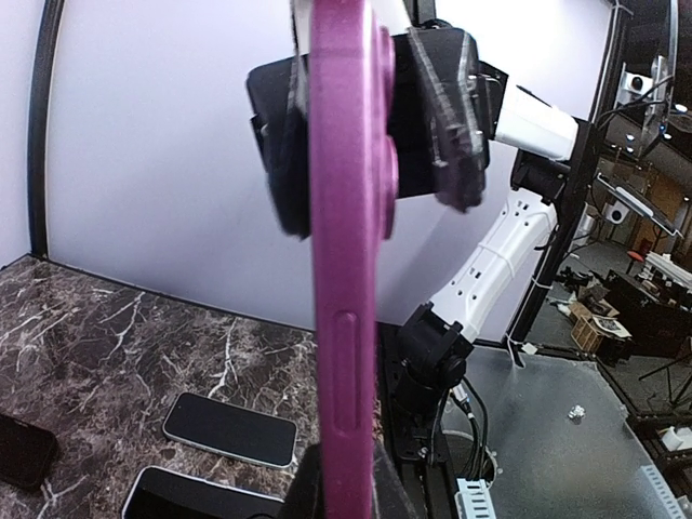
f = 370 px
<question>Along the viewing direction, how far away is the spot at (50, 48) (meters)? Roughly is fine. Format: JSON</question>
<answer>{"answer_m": 0.47}</answer>
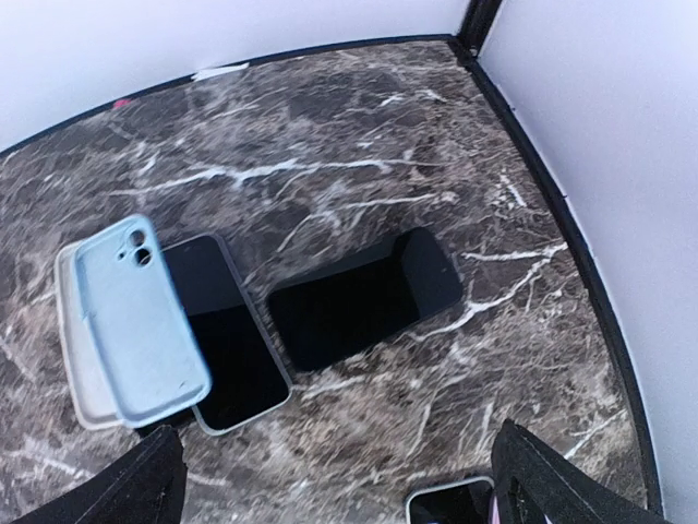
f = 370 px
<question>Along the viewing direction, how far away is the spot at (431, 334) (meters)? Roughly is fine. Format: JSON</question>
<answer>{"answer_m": 0.28}</answer>
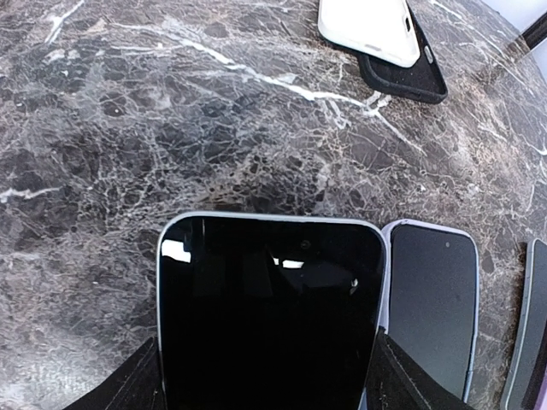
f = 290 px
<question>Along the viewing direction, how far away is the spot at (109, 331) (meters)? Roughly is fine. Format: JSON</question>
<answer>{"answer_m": 0.11}</answer>
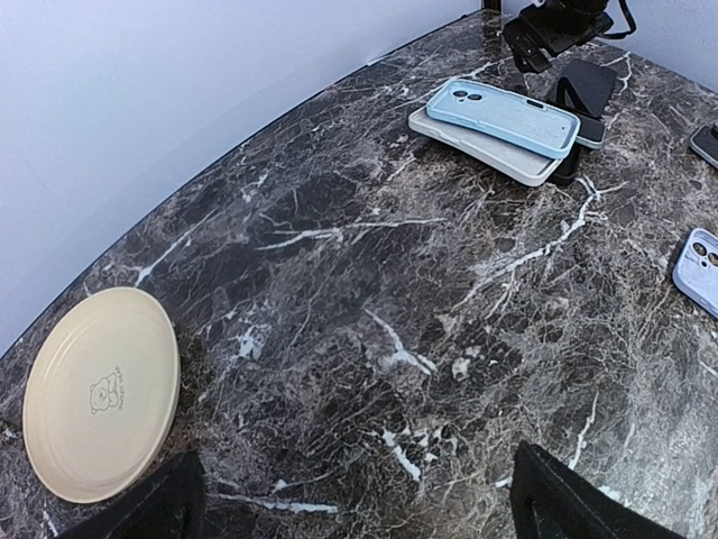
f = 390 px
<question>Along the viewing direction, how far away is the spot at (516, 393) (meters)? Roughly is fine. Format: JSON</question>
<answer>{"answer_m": 0.23}</answer>
